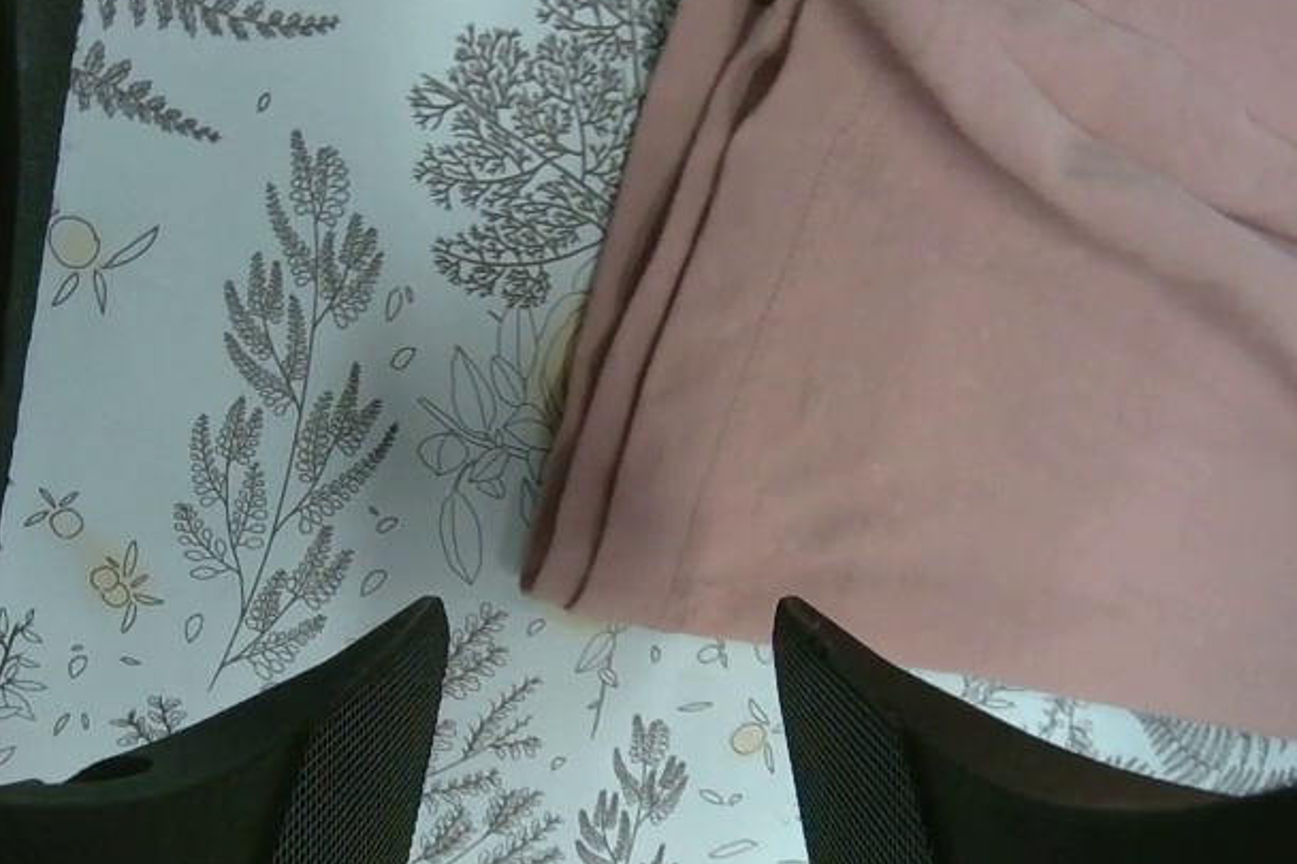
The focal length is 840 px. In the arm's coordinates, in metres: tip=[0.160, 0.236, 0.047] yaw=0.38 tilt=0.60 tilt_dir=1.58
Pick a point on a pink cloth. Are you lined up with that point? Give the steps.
Pink cloth: at (939, 348)
Spot straight below the gripper: (576, 558)
Offset right in the picture ≈ 0.085 m
Offset up in the picture ≈ 0.040 m
Picture right, in the arm's axes = (cos(yaw), sin(yaw)) = (cos(0.38), sin(0.38)) = (0.929, 0.371)
Picture up, in the arm's axes = (-sin(yaw), cos(yaw)) = (-0.371, 0.929)
Move = offset right × picture right + offset up × picture up = 0.085 × (0.929, 0.371) + 0.040 × (-0.371, 0.929) = (0.064, 0.069) m
Goal = tip + move = (0.160, 0.236) + (0.064, 0.069) = (0.224, 0.305) m
Length of the move = √(0.064² + 0.069²) = 0.094 m
Lined up (within 0.02 m)? 0.094 ≥ 0.02, so no
